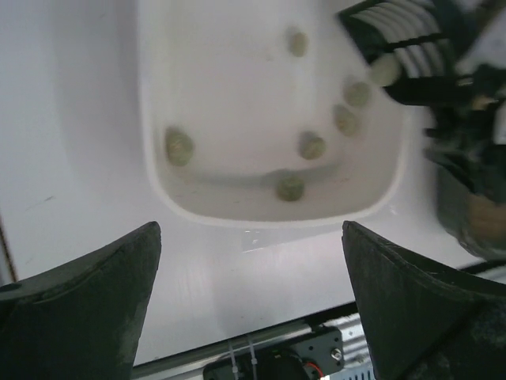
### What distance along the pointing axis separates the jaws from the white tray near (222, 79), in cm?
24.1 cm

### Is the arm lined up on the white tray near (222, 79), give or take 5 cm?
nope

